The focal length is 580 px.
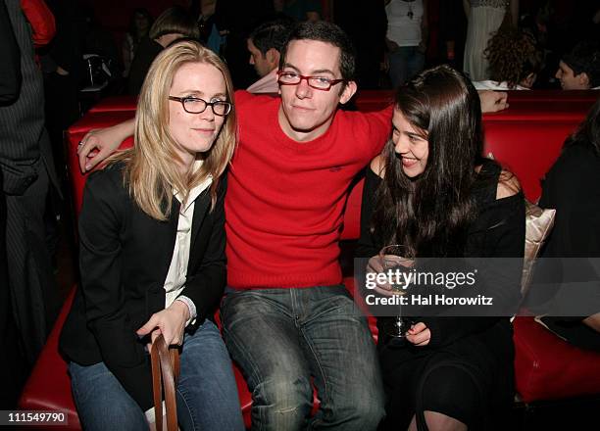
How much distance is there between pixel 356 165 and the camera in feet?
7.09

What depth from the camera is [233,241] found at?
214cm

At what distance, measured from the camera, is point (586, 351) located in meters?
2.14

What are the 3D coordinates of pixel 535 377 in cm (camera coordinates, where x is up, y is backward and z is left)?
(-58, -209, -85)

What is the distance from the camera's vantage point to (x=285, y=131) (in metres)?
2.08

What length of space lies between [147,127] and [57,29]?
2778 millimetres

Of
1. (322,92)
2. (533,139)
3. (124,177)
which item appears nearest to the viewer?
(124,177)

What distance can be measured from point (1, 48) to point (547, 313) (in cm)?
216

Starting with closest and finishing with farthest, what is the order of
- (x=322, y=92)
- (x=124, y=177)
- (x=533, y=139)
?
(x=124, y=177), (x=322, y=92), (x=533, y=139)

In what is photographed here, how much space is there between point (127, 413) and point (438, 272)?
1.10m

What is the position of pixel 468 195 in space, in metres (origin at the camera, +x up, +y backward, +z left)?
(0.07, -1.93, -0.56)

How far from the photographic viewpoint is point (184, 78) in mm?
1703

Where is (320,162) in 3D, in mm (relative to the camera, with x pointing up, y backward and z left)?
(191, -2074, -72)

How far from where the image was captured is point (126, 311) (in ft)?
5.83

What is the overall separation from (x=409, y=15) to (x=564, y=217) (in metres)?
4.17

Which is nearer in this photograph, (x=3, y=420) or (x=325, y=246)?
(x=3, y=420)

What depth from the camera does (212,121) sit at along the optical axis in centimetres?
176

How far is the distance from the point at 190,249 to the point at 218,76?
56 cm

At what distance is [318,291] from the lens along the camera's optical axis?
2131 millimetres

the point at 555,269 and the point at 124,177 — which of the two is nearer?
the point at 124,177

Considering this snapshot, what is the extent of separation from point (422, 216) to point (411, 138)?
0.29 m

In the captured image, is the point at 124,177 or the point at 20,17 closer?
the point at 124,177

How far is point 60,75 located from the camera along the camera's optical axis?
430 centimetres
